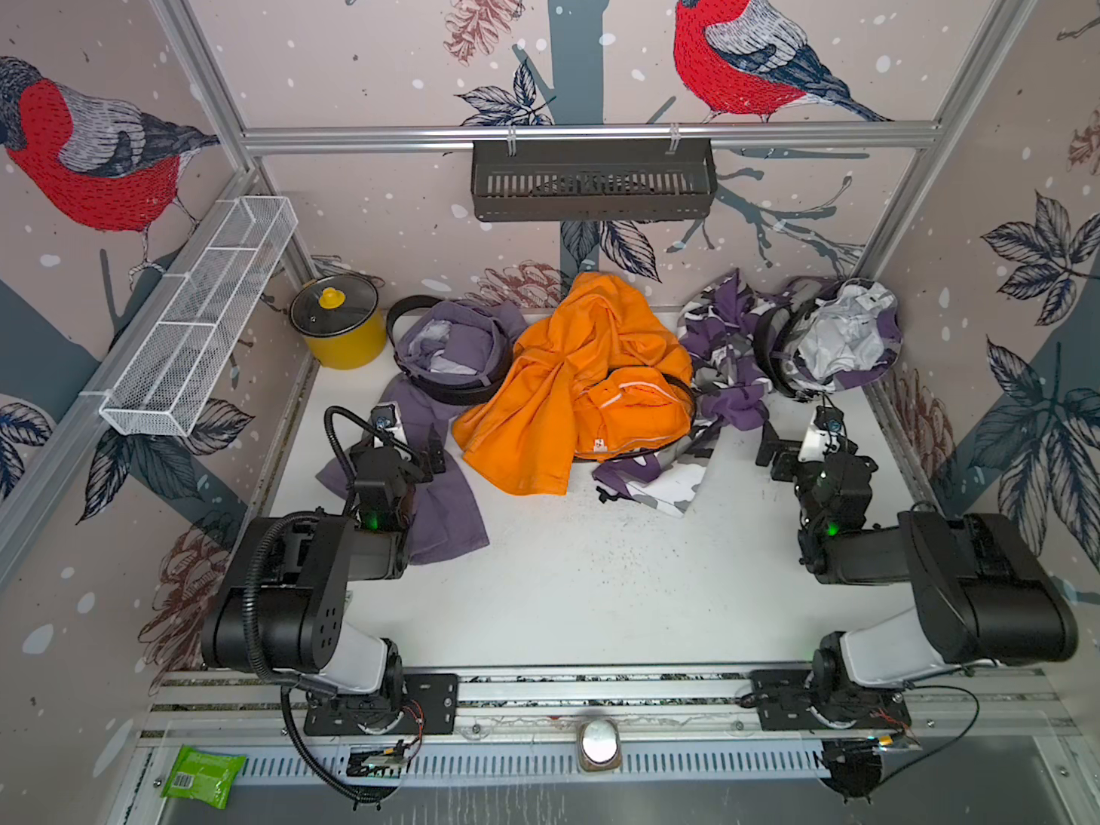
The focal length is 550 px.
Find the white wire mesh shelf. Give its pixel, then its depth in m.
(193, 320), 0.791 m
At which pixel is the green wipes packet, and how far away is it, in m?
(197, 775), 0.688 m
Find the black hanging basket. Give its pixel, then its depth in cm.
(533, 181), 108.2 cm
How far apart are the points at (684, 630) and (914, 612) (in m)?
0.379
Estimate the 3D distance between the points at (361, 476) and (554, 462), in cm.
33.1
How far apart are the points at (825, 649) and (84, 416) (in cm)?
92.4
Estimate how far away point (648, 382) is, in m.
1.042
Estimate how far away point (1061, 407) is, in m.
0.709
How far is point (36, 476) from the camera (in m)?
0.572
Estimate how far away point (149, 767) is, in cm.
71.0
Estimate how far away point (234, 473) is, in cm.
96.4
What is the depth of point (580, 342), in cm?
106.5
